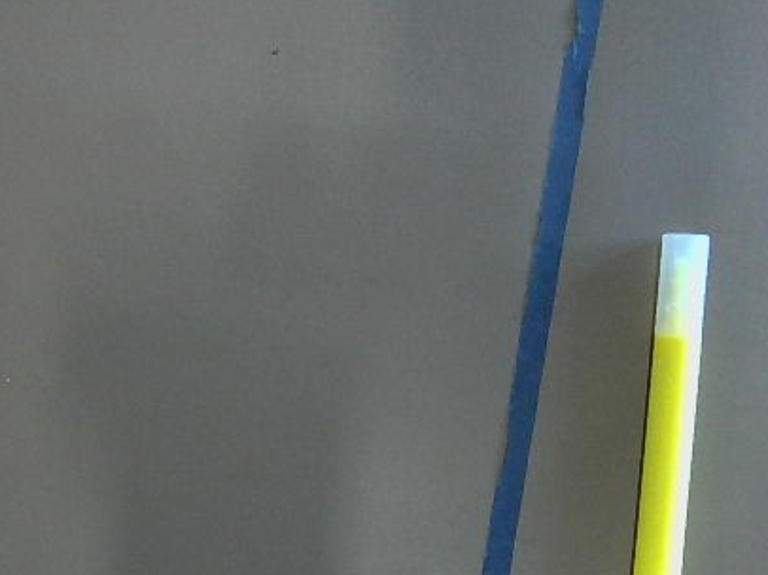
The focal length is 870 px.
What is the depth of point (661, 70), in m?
0.309
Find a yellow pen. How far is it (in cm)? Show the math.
Location: (683, 252)
Edges: (645, 420), (692, 424)
Apparent span = √((692 - 645)² + (424 - 420)²) = 47 px
True span ≈ 1.6 cm
Distance = focal length × true span / apparent span = 870 × 1.6 / 47 = 29.6 cm
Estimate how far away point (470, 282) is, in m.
0.321
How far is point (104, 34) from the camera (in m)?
0.332
